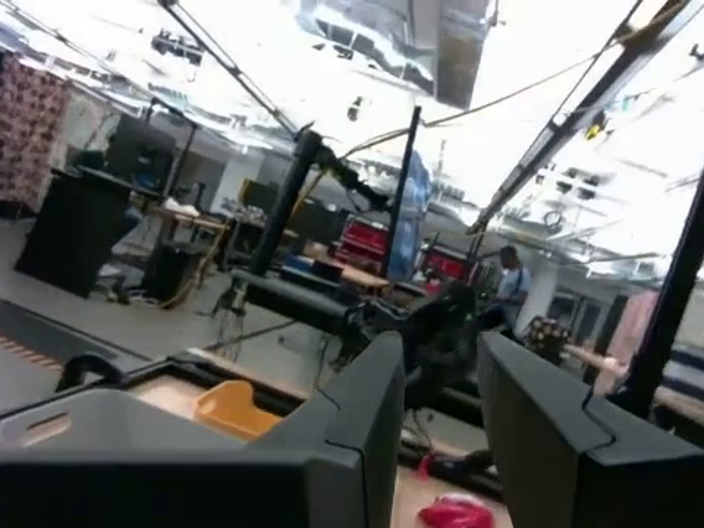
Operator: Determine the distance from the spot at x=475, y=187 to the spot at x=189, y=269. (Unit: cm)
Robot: 277.0cm
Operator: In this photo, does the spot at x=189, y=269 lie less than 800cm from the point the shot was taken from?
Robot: yes
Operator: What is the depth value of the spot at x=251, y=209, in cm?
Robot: 507.9cm
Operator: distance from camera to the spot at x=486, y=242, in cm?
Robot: 465.8cm
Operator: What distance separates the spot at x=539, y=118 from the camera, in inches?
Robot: 150.4in
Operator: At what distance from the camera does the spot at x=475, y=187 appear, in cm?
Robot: 450.8cm
